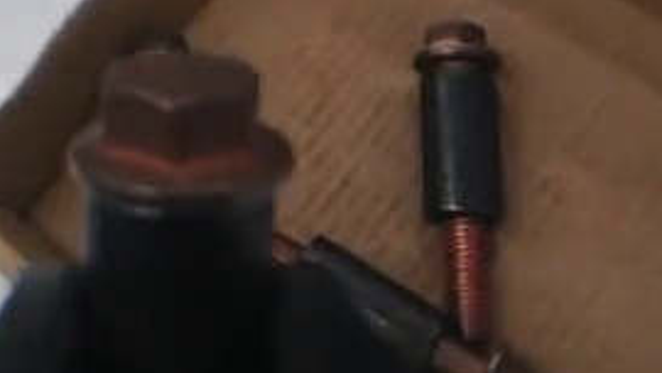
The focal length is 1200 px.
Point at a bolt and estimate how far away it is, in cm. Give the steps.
Location: (459, 99)
Endpoints: (453, 20), (472, 339)
Apparent span = √((472 - 453)² + (339 - 20)²) = 320 px
True span ≈ 7.4 cm
Depth = focal length · true span / apparent span = 1200 · 7.4 / 320 = 27.8 cm
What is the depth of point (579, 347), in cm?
26.7
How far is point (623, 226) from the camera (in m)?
0.278
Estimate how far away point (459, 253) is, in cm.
27.1
